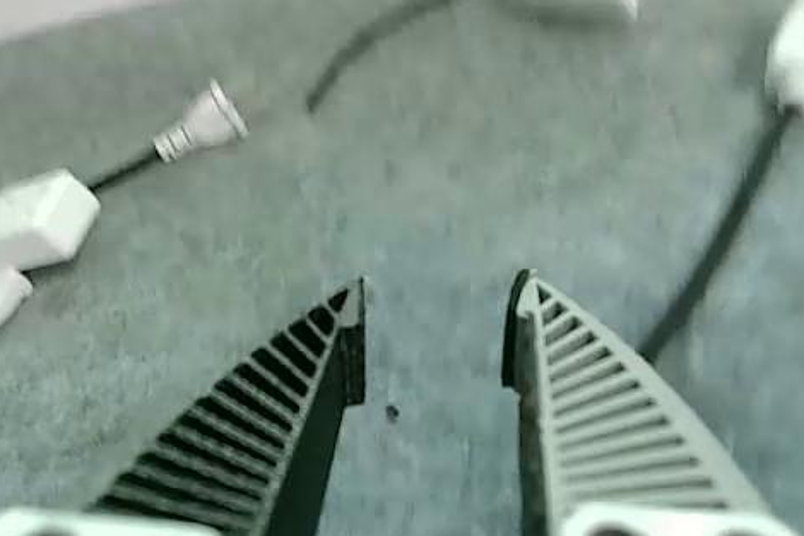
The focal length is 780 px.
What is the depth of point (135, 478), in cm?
8.6
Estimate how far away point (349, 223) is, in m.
0.30
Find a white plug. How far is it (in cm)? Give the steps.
Location: (209, 122)
Edge pixels: (163, 156), (233, 105)
Size in the image = sqrt((233 - 163)**2 + (156 - 105)**2) = 87 px
True size ~ 4.0 cm
Distance = focal length * true size / size in the image = 780 * 4.0 / 87 = 35.9 cm
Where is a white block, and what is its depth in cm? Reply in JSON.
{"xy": [35, 221], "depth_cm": 28.9}
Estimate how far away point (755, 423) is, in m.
0.21
